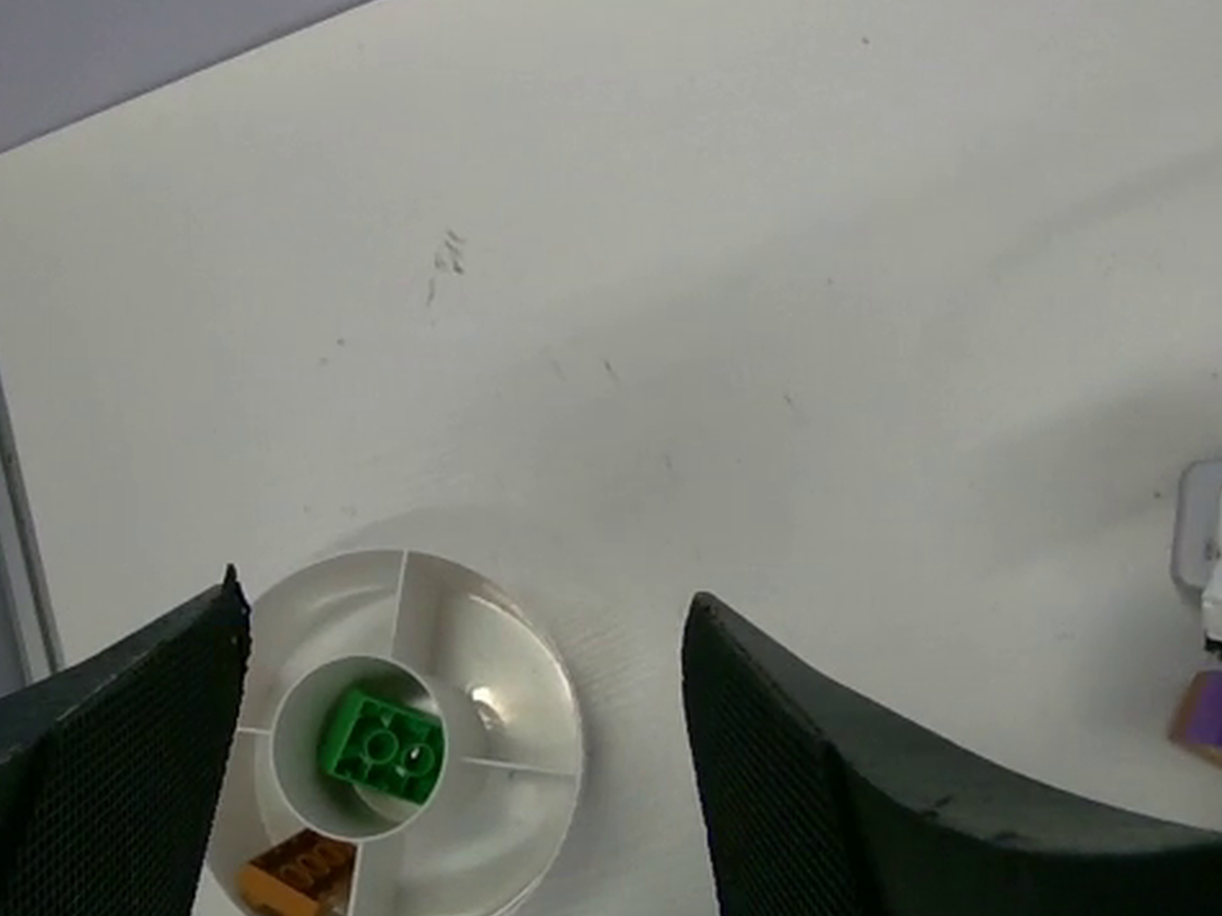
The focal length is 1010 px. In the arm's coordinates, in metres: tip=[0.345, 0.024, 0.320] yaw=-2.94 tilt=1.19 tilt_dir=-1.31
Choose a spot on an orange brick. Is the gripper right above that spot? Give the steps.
Orange brick: pixel (297, 876)
Where the gripper would land: (589, 738)
Gap right in the image: about -0.103 m
Gap up in the image: about -0.054 m
Image right, in the arm's axes = (cos(yaw), sin(yaw)) = (cos(-2.94), sin(-2.94)) = (-0.980, -0.200)
Image up, in the arm's axes = (-sin(yaw), cos(yaw)) = (0.200, -0.980)
Move = gap right * image right + gap up * image up = -0.103 * (-0.980, -0.200) + (-0.054) * (0.200, -0.980) = (0.090, 0.074) m
Target = tip + move = (0.345, 0.024) + (0.090, 0.074) = (0.435, 0.098) m
Length of the move = sqrt(0.090^2 + 0.074^2) = 0.117 m
Lined up (within 0.02 m)? 0.117 >= 0.02, so no
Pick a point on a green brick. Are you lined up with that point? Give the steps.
Green brick: pixel (379, 742)
Where the gripper would land: (589, 738)
Gap right in the image: about -0.078 m
Gap up in the image: about -0.006 m
Image right, in the arm's axes = (cos(yaw), sin(yaw)) = (cos(-2.94), sin(-2.94)) = (-0.980, -0.200)
Image up, in the arm's axes = (-sin(yaw), cos(yaw)) = (0.200, -0.980)
Move = gap right * image right + gap up * image up = -0.078 * (-0.980, -0.200) + (-0.006) * (0.200, -0.980) = (0.075, 0.021) m
Target = tip + move = (0.345, 0.024) + (0.075, 0.021) = (0.420, 0.045) m
Length of the move = sqrt(0.075^2 + 0.021^2) = 0.078 m
Lined up (within 0.02 m)? 0.078 >= 0.02, so no
